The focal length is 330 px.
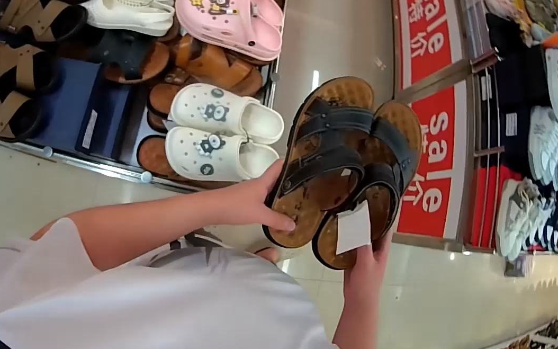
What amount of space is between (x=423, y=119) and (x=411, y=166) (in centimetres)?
116.9

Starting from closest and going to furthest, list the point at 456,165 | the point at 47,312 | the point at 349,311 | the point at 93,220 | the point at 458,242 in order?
1. the point at 47,312
2. the point at 93,220
3. the point at 349,311
4. the point at 458,242
5. the point at 456,165

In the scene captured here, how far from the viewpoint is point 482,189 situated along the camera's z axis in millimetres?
1097

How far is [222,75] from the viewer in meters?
0.712

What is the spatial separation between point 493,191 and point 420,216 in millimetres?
399

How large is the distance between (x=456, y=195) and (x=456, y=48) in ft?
2.253

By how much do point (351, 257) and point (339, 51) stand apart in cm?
162.9

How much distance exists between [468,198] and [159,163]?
1.141 metres

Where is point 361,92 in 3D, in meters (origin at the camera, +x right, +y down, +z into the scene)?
(0.126, -0.118, 0.465)

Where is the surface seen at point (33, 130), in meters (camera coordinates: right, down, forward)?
(-0.452, -0.074, 0.474)

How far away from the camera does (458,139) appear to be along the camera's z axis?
1.242 meters

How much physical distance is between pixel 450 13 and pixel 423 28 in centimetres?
24.1

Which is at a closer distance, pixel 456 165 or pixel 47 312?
pixel 47 312

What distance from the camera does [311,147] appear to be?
476 millimetres

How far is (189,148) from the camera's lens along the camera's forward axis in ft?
2.016

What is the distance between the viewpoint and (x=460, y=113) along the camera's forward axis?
1.252 metres

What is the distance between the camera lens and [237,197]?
1.440ft

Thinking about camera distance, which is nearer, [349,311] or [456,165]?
[349,311]

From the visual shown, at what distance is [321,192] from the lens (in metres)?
0.472

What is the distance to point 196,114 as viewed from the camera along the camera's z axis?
0.624 m

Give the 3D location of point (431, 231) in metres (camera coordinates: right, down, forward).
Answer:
(0.658, 0.248, 1.264)

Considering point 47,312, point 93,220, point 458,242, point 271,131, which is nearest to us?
point 47,312

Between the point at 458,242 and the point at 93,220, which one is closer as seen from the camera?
the point at 93,220
